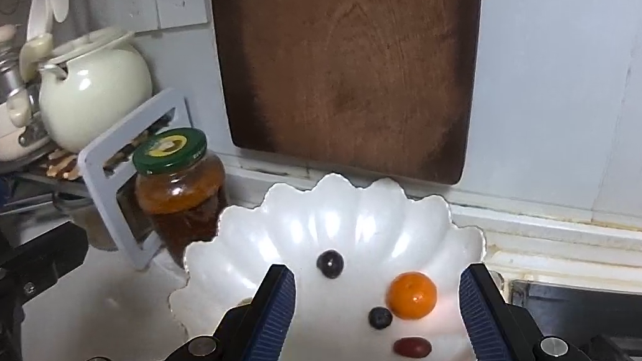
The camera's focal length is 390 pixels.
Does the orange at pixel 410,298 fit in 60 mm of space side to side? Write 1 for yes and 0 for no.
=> 1
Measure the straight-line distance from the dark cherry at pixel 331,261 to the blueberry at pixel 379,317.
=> It's about 79 mm.
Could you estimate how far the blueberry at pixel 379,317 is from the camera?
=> Depth: 326 mm.
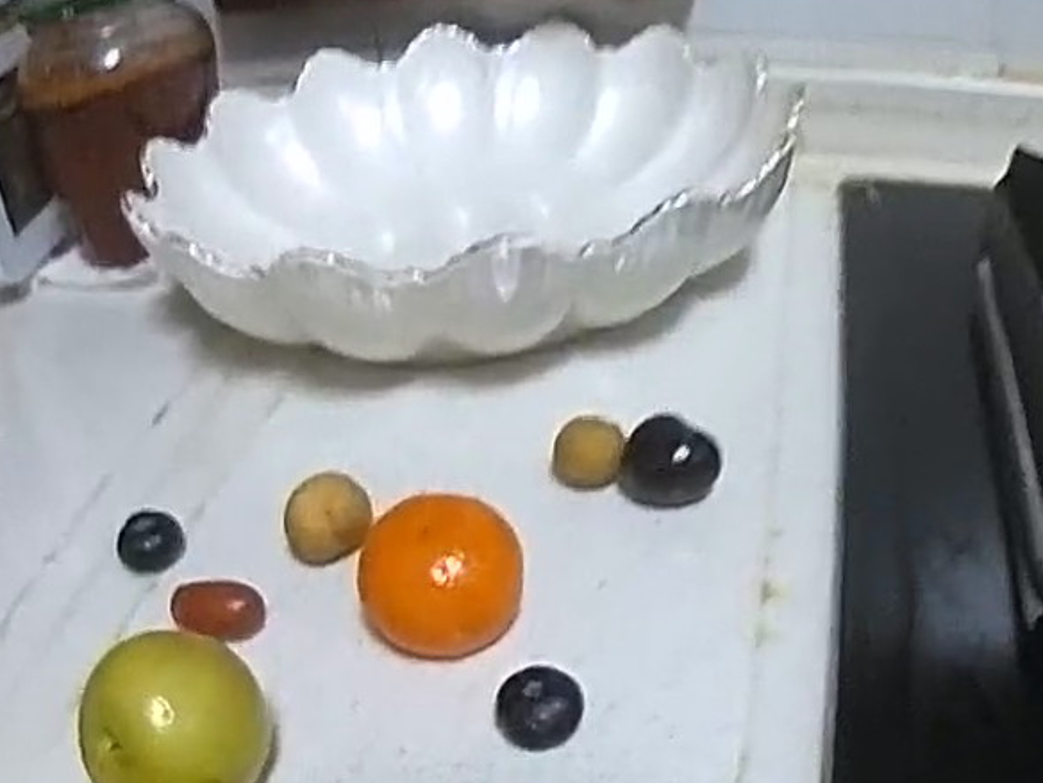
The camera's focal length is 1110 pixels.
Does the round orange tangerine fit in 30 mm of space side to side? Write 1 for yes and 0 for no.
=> 0
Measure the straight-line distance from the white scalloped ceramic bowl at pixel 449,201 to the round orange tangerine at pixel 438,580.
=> It's about 289 mm.
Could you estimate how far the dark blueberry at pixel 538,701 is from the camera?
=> Depth: 268 mm.
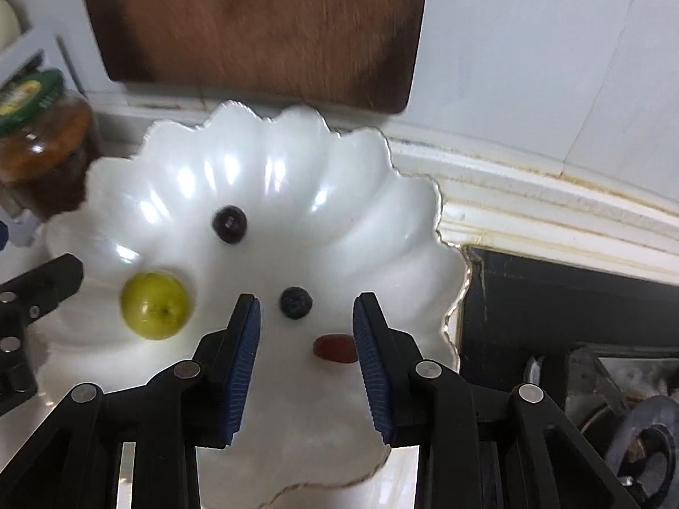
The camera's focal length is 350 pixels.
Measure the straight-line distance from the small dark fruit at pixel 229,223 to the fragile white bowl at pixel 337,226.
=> It's about 83 mm.
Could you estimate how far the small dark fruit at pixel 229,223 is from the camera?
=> Depth: 261 mm.
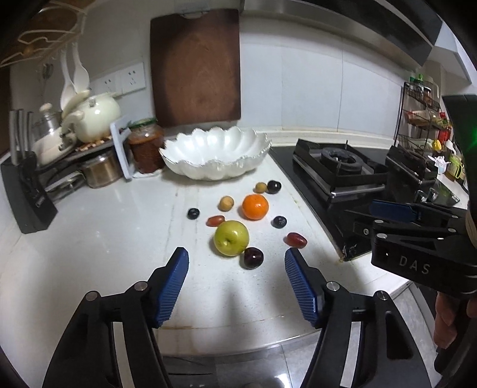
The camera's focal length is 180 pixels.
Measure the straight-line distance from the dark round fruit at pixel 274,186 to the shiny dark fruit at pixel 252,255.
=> It's about 174 mm.
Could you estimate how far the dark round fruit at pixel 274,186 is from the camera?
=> Depth: 360 mm.
